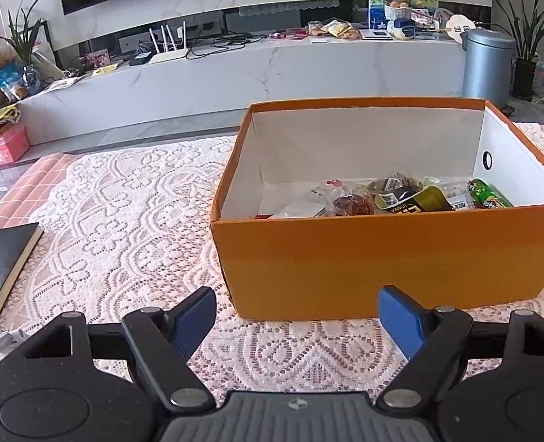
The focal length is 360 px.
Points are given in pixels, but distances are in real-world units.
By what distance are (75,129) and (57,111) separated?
15.9 cm

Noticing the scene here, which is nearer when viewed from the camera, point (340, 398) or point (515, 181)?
point (340, 398)

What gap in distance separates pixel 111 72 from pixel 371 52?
1293mm

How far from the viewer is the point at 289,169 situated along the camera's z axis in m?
0.446

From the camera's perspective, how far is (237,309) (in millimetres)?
299

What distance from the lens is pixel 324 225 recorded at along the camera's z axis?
0.761ft

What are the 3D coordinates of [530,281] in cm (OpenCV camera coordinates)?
(22.8, 5.6, 25.8)

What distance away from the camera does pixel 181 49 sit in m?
1.672

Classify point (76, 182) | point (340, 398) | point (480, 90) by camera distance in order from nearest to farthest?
point (340, 398) < point (76, 182) < point (480, 90)

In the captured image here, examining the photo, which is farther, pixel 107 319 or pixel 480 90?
pixel 480 90

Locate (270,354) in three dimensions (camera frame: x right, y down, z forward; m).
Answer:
(-0.002, 0.110, 0.282)

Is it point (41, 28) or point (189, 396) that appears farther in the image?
point (41, 28)

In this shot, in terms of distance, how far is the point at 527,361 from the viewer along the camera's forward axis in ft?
0.198

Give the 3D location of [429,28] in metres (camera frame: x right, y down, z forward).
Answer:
(0.773, -0.957, 1.486)

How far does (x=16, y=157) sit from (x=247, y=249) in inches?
84.58

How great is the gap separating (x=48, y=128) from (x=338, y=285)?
6.907 feet

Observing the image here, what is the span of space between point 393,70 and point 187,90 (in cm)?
100.1

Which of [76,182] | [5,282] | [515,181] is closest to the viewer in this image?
[515,181]

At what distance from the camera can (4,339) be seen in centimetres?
28.2

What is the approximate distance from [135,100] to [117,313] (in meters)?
1.621

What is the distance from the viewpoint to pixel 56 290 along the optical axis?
361 millimetres

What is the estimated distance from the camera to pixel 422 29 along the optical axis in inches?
58.93

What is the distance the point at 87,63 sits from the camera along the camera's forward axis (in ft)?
5.893
